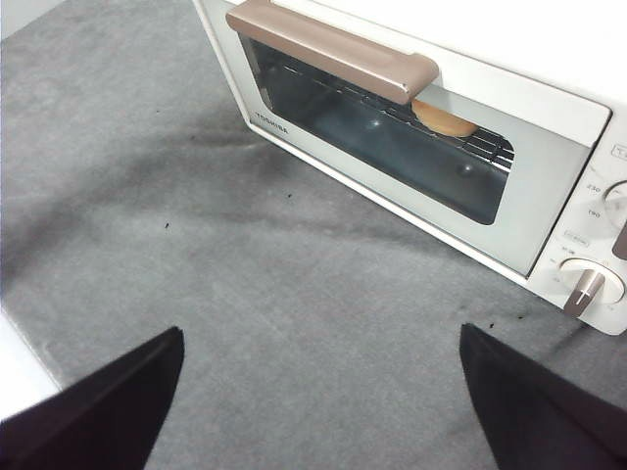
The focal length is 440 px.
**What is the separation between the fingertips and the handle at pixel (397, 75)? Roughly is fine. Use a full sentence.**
The handle at pixel (397, 75) lies roughly 14 cm from the fingertips.

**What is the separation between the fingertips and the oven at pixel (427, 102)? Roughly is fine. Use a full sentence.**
The oven at pixel (427, 102) lies roughly 17 cm from the fingertips.

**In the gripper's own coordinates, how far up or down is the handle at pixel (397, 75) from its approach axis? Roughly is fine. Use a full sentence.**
The gripper's vertical error to the handle at pixel (397, 75), expressed in its own frame, is 7 cm up.

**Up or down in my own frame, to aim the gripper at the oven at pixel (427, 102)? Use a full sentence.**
In the gripper's own frame, pointing straight at the oven at pixel (427, 102) requires the gripper to move up.

